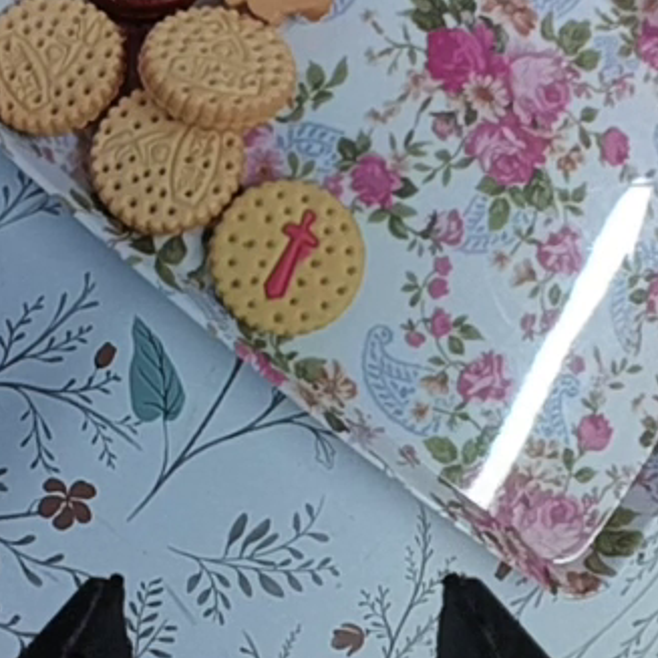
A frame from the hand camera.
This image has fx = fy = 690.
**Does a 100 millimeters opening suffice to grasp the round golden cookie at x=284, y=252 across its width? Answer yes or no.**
Yes

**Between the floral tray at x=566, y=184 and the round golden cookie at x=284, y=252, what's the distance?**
108 millimeters

